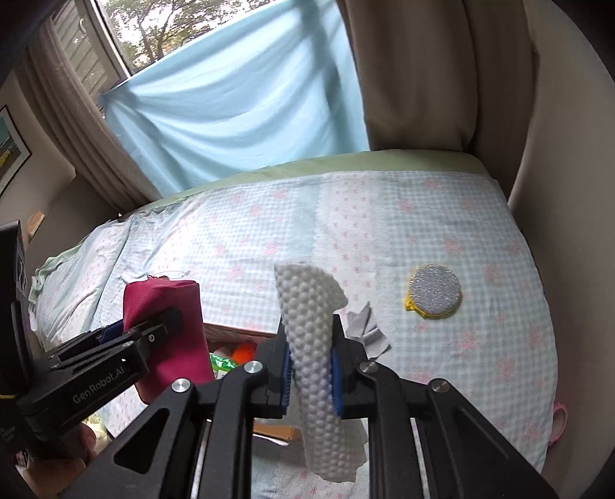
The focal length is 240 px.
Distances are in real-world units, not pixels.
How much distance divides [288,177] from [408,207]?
0.402 metres

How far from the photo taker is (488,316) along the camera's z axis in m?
0.353

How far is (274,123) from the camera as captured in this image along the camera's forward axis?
0.883 metres

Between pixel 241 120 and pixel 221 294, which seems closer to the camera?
pixel 221 294

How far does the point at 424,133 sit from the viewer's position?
61.7cm

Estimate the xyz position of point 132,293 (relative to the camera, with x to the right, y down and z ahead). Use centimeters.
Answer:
(-12.9, 2.2, 13.8)

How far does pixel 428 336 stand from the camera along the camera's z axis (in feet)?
1.251

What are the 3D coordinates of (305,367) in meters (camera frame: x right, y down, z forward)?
(-0.001, 0.042, 0.090)

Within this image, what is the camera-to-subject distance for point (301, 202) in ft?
2.174

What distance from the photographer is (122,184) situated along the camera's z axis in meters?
0.969

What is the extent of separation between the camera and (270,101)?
79.5 cm

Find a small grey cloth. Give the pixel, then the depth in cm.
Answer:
(365,330), 42.4 cm

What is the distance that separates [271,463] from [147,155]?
1510 millimetres

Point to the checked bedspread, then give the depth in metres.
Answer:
(250, 238), 0.648 metres

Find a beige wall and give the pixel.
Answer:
(557, 134)

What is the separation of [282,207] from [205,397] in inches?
25.46

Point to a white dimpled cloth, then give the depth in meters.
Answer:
(313, 346), 0.094 meters

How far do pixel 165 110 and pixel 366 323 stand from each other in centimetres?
122.7

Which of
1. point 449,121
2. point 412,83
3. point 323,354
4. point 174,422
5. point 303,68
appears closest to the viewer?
point 174,422

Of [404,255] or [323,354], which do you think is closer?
[323,354]

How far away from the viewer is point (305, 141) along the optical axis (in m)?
0.957
